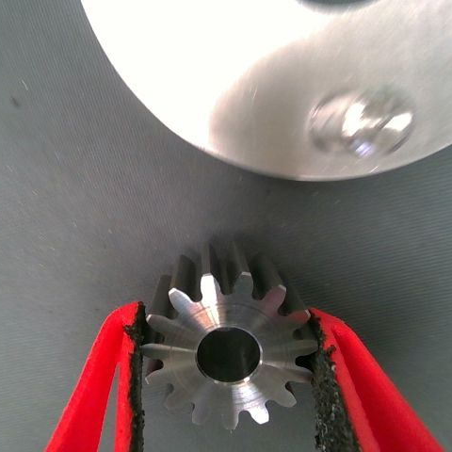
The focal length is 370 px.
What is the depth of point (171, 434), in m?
0.136
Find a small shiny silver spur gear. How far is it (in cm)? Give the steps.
Location: (229, 349)
Edges: (148, 322), (314, 351)
Apparent span = √((314 - 148)² + (351 - 322)²) = 169 px
Actual span ≈ 3.9 cm
Depth = focal length · actual span / apparent span = 370 · 3.9 / 169 = 8.5 cm
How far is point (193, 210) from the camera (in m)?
0.113
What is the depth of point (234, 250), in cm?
10.1
